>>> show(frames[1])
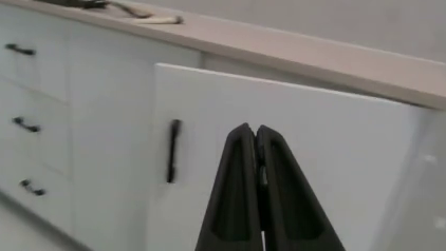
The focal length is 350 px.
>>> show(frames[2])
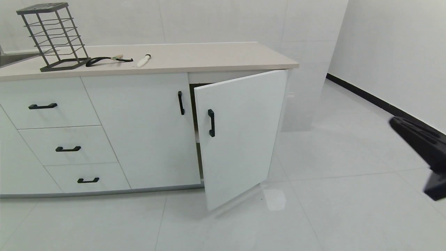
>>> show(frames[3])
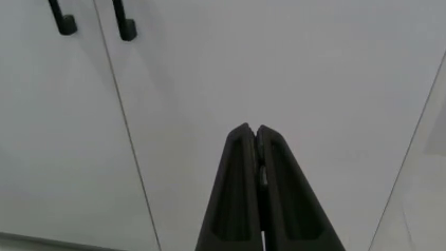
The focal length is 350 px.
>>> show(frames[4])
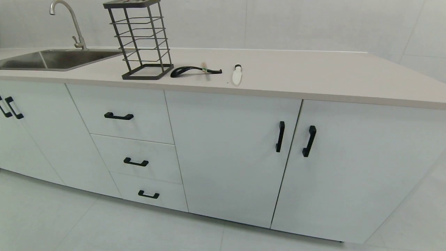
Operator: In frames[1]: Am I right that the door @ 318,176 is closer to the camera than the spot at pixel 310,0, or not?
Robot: yes
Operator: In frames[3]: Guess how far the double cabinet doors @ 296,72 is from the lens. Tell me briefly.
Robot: About 41.6 cm.
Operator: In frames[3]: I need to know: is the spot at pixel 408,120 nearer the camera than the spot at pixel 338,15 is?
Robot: no
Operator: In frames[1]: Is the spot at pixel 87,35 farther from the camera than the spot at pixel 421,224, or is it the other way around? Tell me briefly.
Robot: The spot at pixel 421,224 lies farther out.
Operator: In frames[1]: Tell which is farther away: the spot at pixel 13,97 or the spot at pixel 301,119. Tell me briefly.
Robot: The spot at pixel 13,97 is the farther one.
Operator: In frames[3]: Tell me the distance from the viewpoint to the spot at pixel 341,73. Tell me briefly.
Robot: Estimated at 40.7 cm.
